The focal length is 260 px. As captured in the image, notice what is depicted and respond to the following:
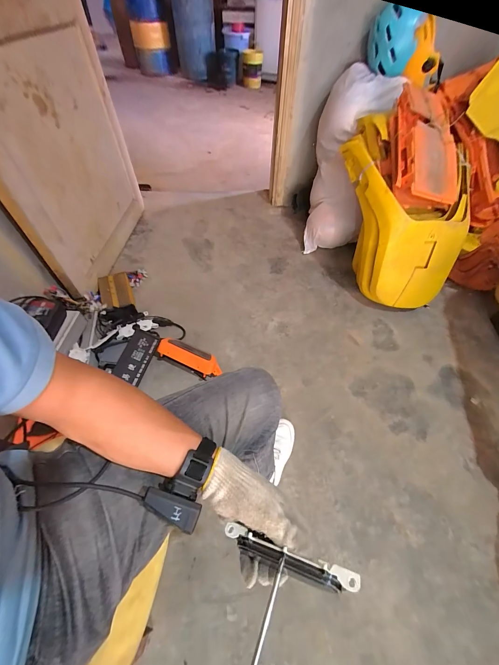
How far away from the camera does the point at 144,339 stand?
93.1 cm

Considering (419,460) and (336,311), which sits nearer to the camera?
(419,460)

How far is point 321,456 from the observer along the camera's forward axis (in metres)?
0.806

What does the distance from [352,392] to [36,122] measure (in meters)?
1.332

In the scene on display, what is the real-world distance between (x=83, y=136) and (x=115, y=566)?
4.250ft

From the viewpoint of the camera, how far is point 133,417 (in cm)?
31.3

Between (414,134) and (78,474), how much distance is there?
134.7 centimetres

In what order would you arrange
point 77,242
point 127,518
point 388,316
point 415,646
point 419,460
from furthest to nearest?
point 388,316
point 77,242
point 419,460
point 415,646
point 127,518

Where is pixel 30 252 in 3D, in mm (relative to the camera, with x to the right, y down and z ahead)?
(-694, -251, 834)

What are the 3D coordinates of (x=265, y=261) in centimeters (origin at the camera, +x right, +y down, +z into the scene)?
(8.7, -38.5, 142.8)

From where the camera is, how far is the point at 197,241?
145.3cm

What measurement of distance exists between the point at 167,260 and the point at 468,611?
1.589 meters

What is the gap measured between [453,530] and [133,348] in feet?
3.524

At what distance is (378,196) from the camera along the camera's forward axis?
1.033m

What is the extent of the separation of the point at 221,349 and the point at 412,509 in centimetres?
76.7

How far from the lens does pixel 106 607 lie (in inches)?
12.07

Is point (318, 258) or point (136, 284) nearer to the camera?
point (136, 284)

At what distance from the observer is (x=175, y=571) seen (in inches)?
25.77

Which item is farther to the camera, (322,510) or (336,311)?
(336,311)

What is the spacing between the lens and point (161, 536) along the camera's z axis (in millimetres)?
355

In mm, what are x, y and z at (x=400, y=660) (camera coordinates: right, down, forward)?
(328, 713, 573)

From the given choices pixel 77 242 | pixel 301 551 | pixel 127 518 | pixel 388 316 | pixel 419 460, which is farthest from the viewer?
pixel 388 316

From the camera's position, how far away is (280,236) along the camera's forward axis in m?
1.598
